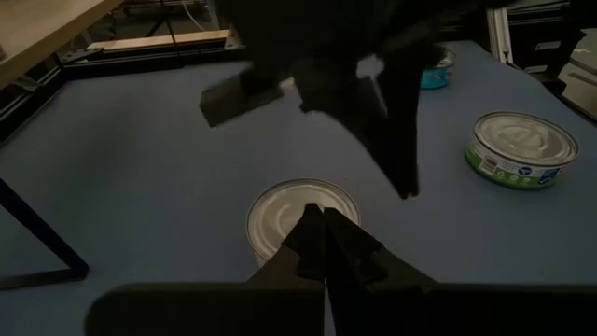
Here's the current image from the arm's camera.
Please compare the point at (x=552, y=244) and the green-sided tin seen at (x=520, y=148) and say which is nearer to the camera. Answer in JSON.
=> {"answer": "point at (x=552, y=244)"}
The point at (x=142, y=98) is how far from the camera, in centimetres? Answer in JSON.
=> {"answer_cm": 45.9}
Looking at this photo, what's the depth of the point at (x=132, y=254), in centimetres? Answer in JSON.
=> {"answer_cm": 25.3}
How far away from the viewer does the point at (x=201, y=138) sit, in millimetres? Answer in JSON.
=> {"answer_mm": 370}
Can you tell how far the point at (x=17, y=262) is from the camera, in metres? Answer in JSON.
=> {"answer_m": 0.253}
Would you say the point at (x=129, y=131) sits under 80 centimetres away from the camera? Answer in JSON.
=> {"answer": true}
